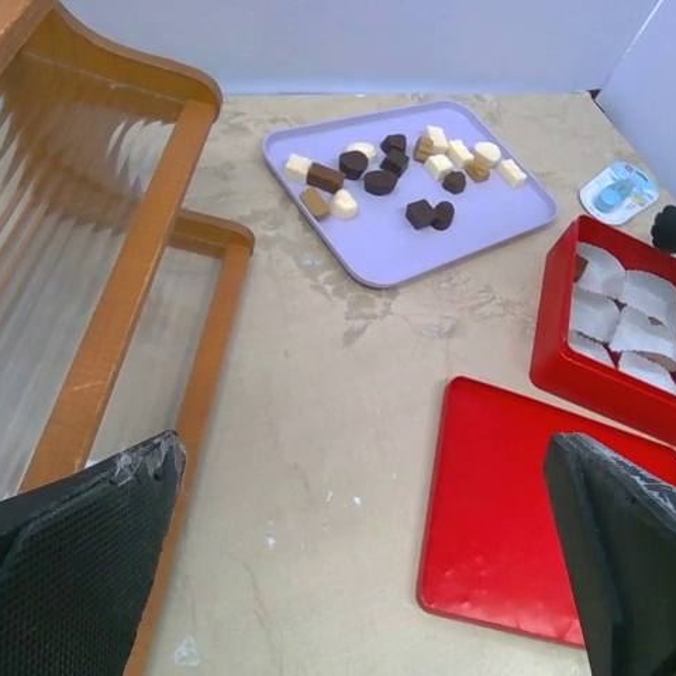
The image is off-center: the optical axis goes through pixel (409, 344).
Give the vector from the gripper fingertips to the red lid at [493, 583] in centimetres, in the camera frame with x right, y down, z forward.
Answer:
7.1, 15.6, 30.8
